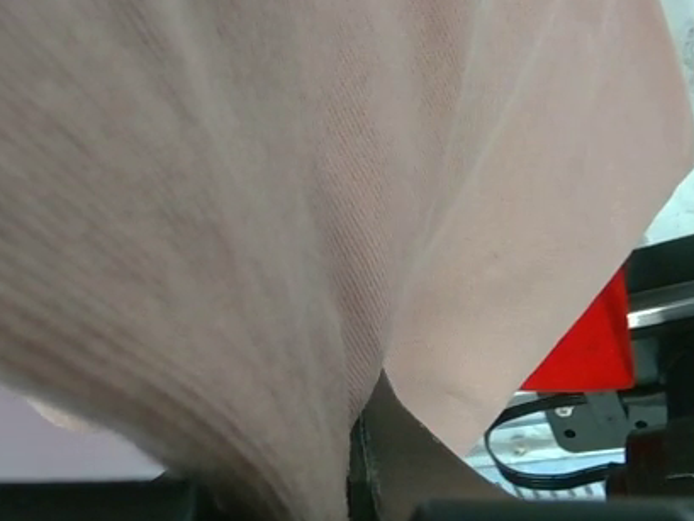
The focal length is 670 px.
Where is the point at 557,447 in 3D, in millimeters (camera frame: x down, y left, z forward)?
(115, -130, 411)

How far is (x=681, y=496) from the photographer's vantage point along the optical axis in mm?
33

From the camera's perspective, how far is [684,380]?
0.32m

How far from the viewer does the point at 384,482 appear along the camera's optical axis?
72mm

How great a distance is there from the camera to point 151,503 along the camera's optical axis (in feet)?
0.11

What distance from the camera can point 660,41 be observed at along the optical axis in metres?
0.25

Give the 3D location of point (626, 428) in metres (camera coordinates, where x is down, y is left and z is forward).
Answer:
(0.096, -0.159, 0.379)

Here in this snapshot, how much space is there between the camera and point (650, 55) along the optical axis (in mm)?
247

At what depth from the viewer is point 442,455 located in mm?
83

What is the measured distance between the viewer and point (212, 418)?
6.3 cm

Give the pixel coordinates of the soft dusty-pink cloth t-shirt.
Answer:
[209, 165]
